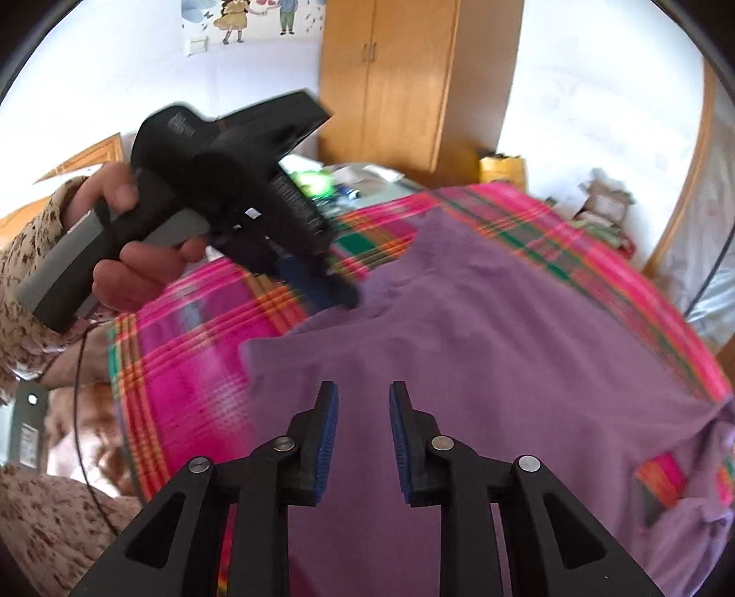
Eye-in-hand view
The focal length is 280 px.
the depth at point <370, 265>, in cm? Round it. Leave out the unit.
28

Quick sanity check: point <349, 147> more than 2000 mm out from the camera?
No.

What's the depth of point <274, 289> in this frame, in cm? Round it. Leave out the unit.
25

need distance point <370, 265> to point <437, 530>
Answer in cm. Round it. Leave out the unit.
23

